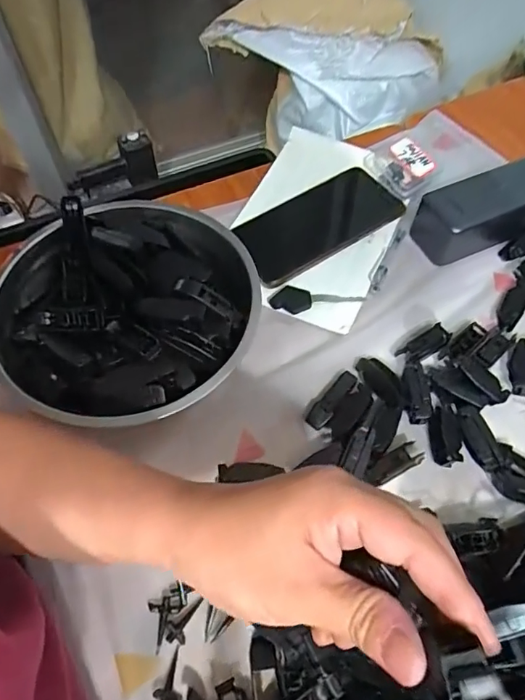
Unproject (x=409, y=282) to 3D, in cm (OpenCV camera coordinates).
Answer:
(13.3, -6.1, 44.3)

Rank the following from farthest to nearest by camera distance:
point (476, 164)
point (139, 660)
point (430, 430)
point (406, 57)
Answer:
point (406, 57) > point (476, 164) > point (430, 430) > point (139, 660)

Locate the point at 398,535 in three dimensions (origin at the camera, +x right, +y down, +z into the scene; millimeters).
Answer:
(49, 67, 177)

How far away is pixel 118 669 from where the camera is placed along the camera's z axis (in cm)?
28.8

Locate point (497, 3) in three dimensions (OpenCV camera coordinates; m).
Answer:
(0.485, -0.715, 1.009)

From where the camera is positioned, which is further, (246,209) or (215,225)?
(246,209)

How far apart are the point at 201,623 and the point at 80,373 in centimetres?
18.3

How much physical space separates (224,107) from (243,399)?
1181 millimetres

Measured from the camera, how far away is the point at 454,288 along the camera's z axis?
1.446ft

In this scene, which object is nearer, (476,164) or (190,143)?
(476,164)

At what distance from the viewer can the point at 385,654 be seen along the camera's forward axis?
162mm

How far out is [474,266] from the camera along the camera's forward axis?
457 millimetres

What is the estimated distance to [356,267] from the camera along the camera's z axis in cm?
44.7

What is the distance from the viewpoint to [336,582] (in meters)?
0.18

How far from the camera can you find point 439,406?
1.263 feet

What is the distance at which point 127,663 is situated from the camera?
290mm

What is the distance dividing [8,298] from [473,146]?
0.48 m

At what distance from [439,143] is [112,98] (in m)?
0.86

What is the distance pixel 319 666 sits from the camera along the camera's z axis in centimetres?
28.6

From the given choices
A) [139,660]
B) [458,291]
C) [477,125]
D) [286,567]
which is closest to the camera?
[286,567]

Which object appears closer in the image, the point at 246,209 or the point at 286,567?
the point at 286,567

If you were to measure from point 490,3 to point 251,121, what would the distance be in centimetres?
61.5

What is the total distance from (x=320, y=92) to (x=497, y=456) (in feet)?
2.82
